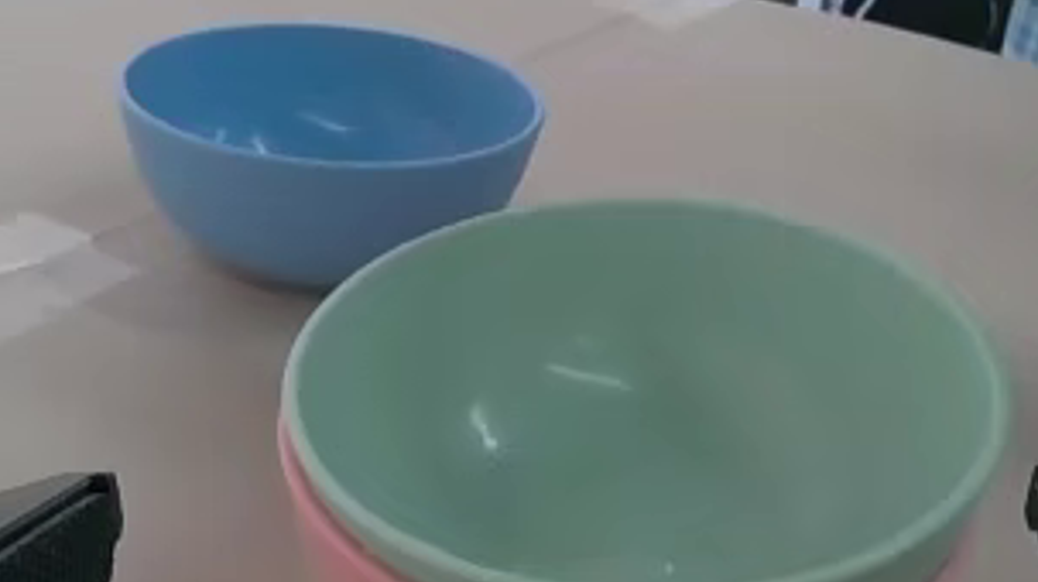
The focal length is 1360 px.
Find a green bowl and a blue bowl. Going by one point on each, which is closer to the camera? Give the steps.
Green bowl: at (642, 426), depth ~ 31.0 cm
Blue bowl: at (337, 107), depth ~ 46.8 cm
Depths: 31.0 < 46.8
Closer to the camera: green bowl
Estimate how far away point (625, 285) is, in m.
0.309
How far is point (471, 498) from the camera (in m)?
0.298
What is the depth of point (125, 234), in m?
0.436
